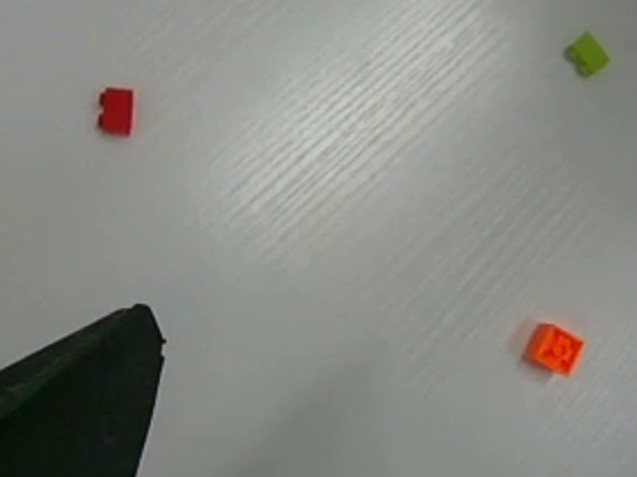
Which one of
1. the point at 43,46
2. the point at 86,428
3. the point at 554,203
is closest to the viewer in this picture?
the point at 86,428

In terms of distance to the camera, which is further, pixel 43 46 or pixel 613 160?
pixel 613 160

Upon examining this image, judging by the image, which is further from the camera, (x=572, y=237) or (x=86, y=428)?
(x=572, y=237)

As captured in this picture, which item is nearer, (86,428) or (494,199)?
(86,428)

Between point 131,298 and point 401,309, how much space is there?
0.101m

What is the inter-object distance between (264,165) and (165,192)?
3.8 centimetres

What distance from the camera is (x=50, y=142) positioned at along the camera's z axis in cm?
33.3

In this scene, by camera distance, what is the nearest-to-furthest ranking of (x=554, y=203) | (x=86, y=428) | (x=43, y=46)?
(x=86, y=428) < (x=43, y=46) < (x=554, y=203)

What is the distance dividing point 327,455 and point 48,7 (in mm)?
195

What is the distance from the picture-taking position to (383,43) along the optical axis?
35.1 centimetres

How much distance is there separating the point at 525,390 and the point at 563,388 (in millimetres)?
17

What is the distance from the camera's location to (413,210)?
0.350 meters

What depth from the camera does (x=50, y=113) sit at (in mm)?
333

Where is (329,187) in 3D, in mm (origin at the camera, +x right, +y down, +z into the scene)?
(5, -20, 346)

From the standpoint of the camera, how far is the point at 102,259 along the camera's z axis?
33.4cm

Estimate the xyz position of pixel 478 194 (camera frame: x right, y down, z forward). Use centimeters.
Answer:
(6.5, -1.8, 35.4)

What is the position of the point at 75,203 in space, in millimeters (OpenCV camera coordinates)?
(-86, -13, 333)

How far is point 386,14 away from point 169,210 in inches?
4.50

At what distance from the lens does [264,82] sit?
1.129ft

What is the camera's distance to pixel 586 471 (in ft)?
1.169

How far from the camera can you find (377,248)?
1.141ft

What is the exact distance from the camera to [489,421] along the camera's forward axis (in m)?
0.352

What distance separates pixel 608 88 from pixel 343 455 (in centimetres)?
18.8
